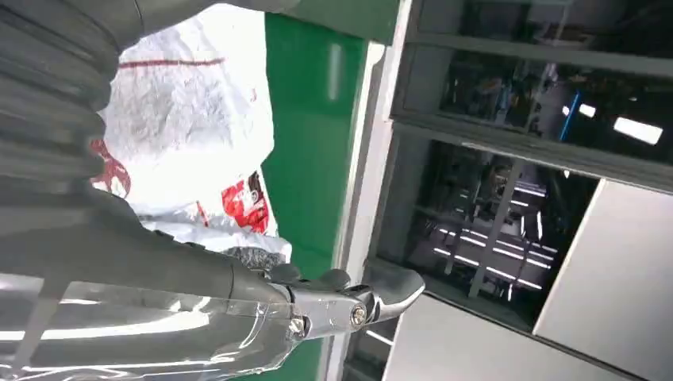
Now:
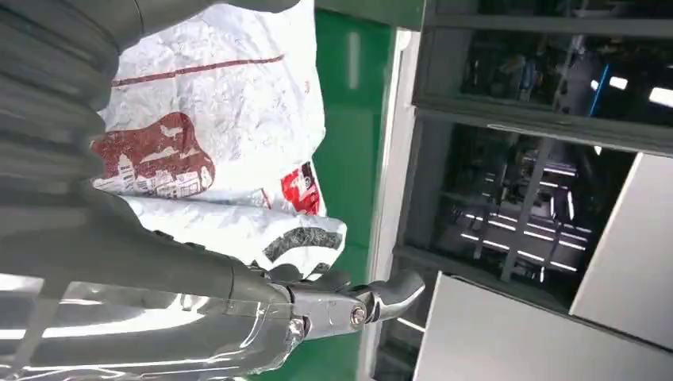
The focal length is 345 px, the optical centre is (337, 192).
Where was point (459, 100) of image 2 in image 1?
[437, 117]
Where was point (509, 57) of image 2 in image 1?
[487, 79]
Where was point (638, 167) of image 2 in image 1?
[601, 192]
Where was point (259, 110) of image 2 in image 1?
[191, 117]
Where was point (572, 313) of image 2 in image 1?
[535, 331]
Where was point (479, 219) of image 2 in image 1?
[452, 234]
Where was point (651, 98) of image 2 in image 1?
[615, 127]
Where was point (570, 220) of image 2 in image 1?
[538, 239]
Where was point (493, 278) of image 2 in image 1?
[461, 294]
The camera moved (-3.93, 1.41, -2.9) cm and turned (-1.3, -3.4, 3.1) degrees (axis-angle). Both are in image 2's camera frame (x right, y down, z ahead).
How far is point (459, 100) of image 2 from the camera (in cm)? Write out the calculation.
In image 1: (437, 117)
Lens distortion: small
Without the rotation = (437, 117) rotated by (1.3, 3.4, -3.1) degrees = (456, 101)
Shift in x = 456 - 459 = -3 px, too small to triangulate
Depth by eye ~ 244.4 cm
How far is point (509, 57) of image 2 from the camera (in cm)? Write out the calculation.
In image 1: (487, 79)
Lens distortion: small
Without the rotation = (487, 79) rotated by (1.3, 3.4, -3.1) degrees = (506, 58)
Shift in x = 506 - 509 = -3 px, too small to triangulate
Depth by eye ~ 228.6 cm
